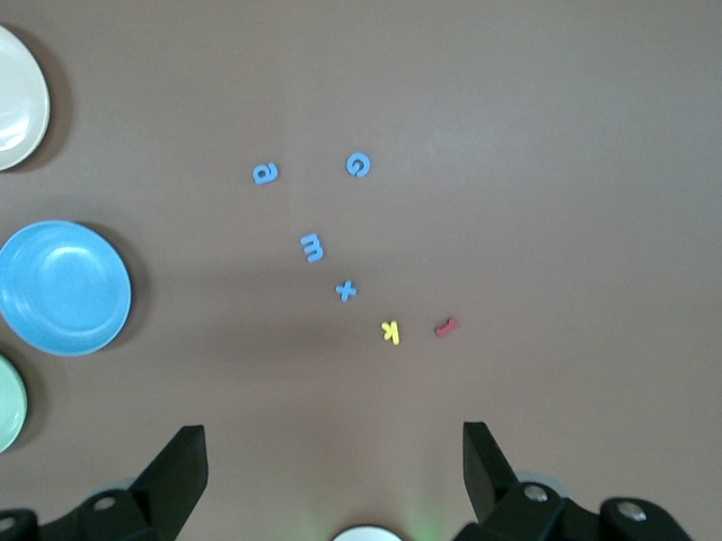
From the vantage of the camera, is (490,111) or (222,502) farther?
(222,502)

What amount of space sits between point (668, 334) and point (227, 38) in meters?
0.756

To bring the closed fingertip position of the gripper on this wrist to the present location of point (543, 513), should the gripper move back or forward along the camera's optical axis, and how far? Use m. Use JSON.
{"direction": "back", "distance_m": 0.067}

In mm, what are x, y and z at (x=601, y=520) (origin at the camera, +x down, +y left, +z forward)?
(57, -54, 99)

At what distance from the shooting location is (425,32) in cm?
57.6

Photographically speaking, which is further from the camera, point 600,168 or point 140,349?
point 140,349

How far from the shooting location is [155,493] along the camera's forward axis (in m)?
0.114

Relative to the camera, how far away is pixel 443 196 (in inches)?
24.14

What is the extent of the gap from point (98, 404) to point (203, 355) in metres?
0.192

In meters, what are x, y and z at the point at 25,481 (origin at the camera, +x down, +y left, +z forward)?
(0.343, 0.552, 0.708)

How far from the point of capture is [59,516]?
71.7cm

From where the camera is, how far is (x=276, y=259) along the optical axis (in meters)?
0.635

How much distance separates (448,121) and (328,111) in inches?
6.46

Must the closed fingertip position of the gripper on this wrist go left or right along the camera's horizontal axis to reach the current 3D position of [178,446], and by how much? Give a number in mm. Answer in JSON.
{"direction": "left", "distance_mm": 45}

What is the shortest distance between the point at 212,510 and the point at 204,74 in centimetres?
67.1

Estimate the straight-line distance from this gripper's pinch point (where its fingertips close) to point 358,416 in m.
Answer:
0.536

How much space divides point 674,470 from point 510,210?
490 millimetres

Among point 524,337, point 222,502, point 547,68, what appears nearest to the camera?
point 547,68

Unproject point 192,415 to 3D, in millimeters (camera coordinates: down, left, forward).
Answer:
(224, 268, 680)

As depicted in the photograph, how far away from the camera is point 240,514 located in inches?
27.91

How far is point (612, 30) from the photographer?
0.570 metres

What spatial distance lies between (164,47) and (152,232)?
10.00 inches

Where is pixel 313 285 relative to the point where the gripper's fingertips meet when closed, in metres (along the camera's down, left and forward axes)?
(-0.040, 0.063, 0.476)

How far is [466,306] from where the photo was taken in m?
0.640

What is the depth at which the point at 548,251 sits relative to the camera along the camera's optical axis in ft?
2.044

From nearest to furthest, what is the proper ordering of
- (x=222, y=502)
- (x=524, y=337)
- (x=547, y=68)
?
(x=547, y=68) < (x=524, y=337) < (x=222, y=502)

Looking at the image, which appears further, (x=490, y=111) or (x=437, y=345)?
(x=437, y=345)
